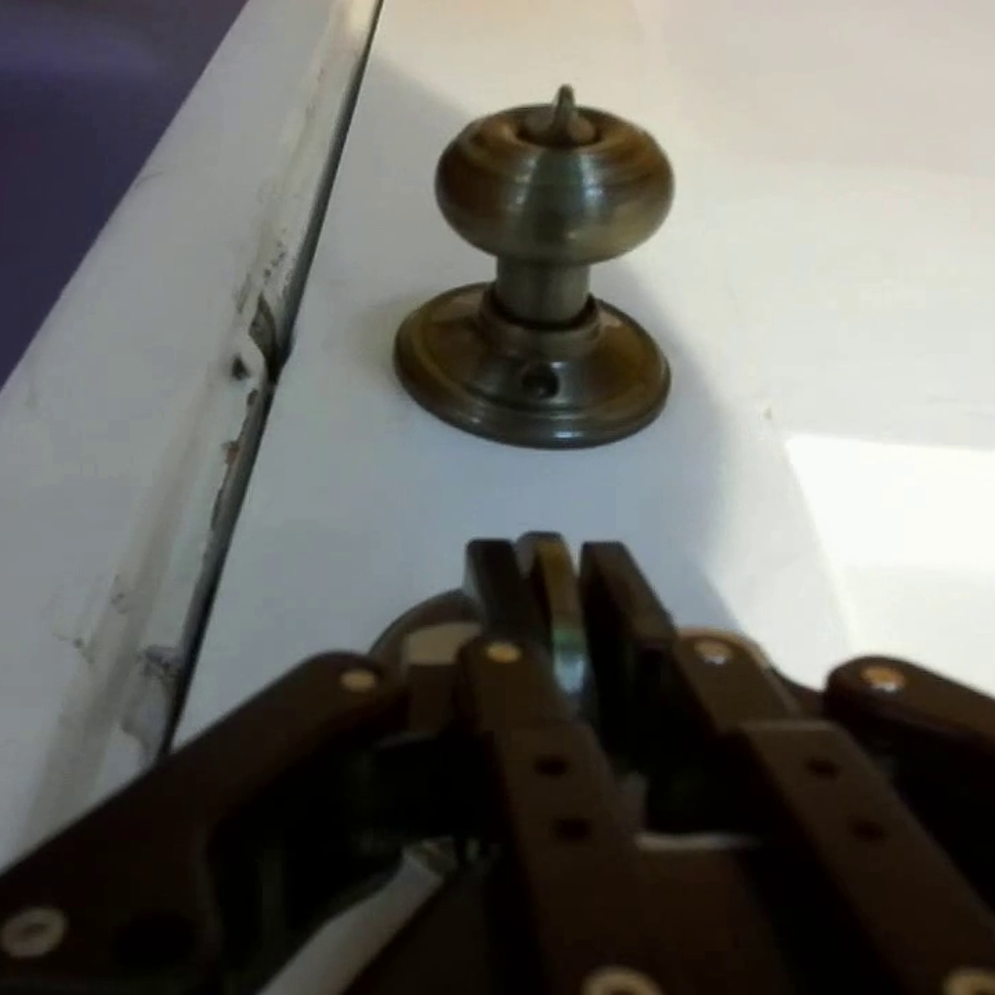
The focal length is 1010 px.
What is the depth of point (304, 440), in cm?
23.3
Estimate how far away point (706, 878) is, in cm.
9.1
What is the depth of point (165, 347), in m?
0.224
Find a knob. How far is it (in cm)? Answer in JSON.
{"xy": [525, 361], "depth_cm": 23.9}
